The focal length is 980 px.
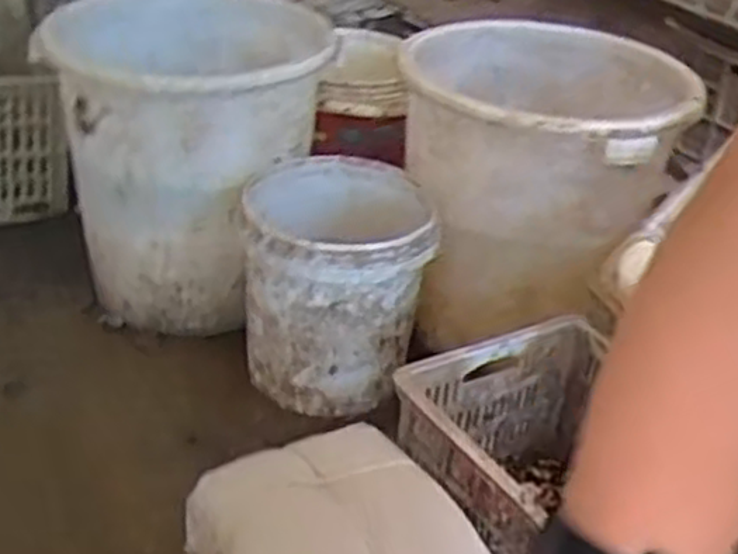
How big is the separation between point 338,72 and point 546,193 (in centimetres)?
60.5

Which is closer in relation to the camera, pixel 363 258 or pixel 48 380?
pixel 363 258

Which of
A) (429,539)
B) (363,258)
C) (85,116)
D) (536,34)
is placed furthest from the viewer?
(536,34)

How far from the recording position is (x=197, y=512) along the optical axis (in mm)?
1063

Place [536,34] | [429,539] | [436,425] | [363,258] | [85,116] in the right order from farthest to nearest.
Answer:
[536,34], [85,116], [363,258], [436,425], [429,539]

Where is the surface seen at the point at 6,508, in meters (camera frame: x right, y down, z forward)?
(-0.547, 0.349, 1.463)

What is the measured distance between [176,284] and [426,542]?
0.84 metres

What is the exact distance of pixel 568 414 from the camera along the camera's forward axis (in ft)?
4.67

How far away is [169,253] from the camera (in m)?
1.70

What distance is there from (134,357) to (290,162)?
443 millimetres

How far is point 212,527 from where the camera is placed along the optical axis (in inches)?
39.82

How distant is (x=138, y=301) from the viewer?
174.8cm

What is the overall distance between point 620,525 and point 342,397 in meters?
1.27

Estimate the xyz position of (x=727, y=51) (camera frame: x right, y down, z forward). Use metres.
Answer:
(0.807, -0.508, 2.246)

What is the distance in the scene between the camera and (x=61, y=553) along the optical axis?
1.46 meters

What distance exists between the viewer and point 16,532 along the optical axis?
1454mm

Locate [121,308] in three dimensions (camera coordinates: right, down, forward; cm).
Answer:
(-45.2, 5.8, 177.8)

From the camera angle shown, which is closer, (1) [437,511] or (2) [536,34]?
(1) [437,511]

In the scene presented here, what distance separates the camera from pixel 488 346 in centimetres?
131.9

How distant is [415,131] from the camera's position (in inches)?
60.30

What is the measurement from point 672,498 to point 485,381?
102.5 cm

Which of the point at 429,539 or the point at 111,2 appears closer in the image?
the point at 429,539

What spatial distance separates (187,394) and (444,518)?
2.332 feet
